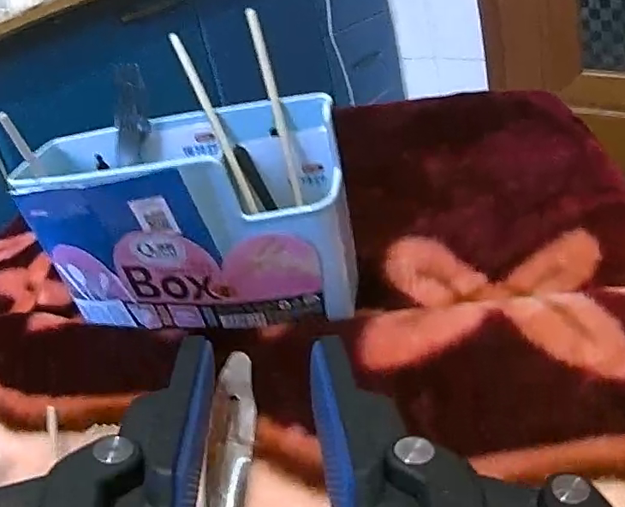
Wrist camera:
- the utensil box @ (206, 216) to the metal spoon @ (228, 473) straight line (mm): 122
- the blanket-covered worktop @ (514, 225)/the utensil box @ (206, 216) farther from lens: blanket-covered worktop
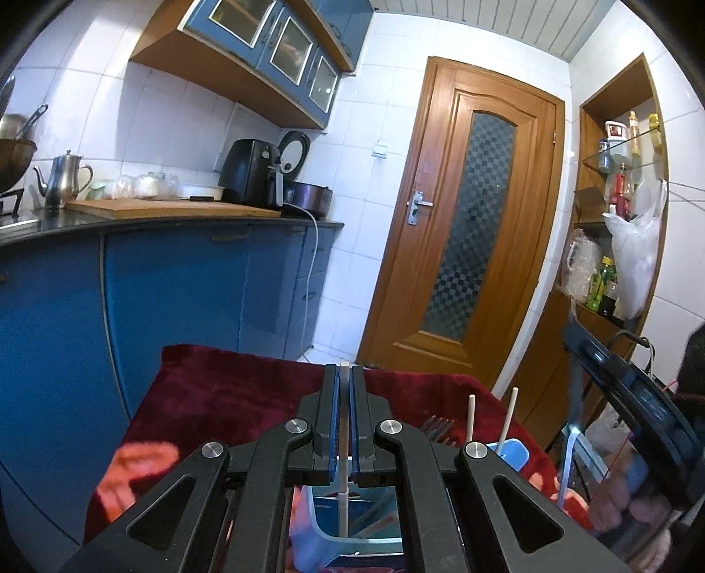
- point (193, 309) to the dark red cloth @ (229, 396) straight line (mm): 388
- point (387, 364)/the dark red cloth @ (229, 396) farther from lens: point (387, 364)
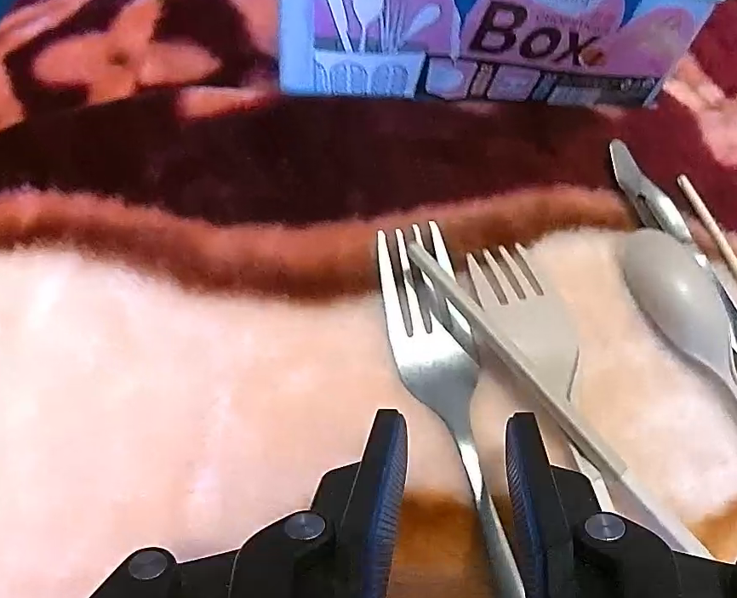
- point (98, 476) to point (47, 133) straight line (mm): 143
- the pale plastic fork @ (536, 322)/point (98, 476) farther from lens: pale plastic fork @ (536, 322)
